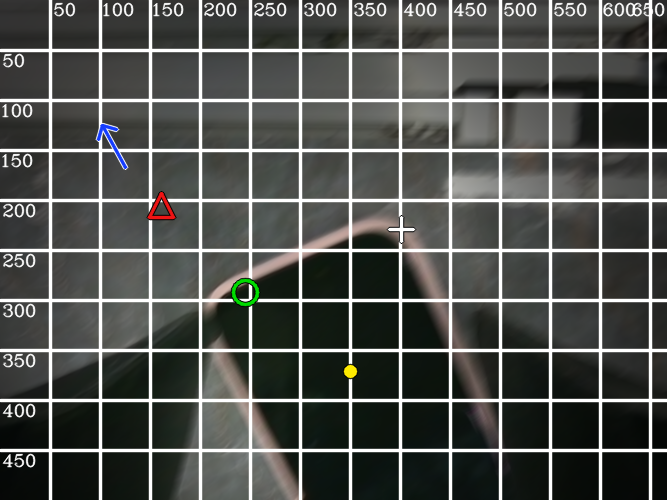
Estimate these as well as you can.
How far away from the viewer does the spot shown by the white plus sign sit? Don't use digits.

fourteen centimetres

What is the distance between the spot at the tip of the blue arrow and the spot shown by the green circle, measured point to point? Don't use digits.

eight centimetres

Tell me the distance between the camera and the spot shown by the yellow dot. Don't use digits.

fifteen centimetres

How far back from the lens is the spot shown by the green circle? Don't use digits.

fifteen centimetres

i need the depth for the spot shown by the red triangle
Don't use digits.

sixteen centimetres

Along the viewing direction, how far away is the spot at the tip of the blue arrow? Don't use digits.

seventeen centimetres

